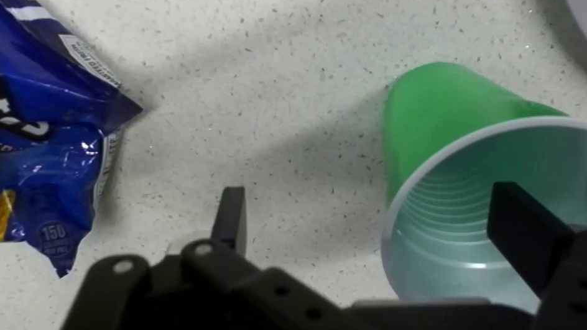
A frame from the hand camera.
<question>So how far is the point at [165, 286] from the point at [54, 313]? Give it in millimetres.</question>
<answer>303 millimetres</answer>
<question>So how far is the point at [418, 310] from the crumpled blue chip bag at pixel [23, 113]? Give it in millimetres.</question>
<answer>200 millimetres</answer>
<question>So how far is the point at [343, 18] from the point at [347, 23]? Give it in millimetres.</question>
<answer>3 millimetres</answer>
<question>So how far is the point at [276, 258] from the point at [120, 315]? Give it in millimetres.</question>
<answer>231 millimetres</answer>
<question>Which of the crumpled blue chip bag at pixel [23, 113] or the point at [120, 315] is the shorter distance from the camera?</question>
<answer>the point at [120, 315]</answer>
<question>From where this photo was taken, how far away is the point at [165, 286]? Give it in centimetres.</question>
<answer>10.8 centimetres</answer>
